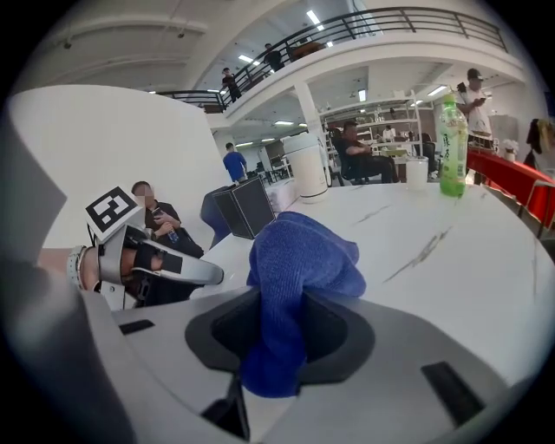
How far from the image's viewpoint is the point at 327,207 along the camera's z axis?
304 millimetres

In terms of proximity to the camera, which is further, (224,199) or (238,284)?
(224,199)

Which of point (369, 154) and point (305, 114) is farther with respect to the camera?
point (305, 114)

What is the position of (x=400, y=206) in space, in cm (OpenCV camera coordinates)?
(24.3, -3.1, 21.0)

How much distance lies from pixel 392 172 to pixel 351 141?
69.4cm

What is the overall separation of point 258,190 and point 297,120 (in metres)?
6.361

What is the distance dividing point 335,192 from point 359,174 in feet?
5.701

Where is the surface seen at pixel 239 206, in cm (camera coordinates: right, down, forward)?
(-7.9, -3.0, 24.7)

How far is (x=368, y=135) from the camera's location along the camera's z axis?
4.785 metres

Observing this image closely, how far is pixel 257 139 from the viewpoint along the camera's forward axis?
5.329 m

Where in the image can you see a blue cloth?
(298, 259)

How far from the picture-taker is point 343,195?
13.13 inches

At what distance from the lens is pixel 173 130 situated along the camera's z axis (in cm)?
116.8

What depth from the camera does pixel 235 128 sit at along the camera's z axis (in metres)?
3.891

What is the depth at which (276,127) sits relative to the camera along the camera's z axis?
198.76 inches

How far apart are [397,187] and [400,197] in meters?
0.064

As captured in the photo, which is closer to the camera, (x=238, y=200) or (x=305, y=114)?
(x=238, y=200)

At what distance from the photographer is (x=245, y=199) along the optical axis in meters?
0.258
